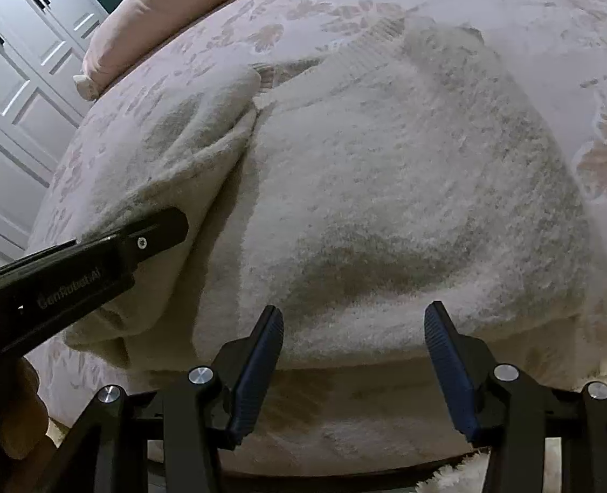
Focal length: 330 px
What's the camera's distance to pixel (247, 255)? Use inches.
6.8

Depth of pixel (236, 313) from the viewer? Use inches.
6.5

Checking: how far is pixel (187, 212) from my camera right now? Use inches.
7.4

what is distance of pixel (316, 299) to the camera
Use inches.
5.8

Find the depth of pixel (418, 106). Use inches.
6.6

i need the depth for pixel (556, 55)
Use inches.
6.7

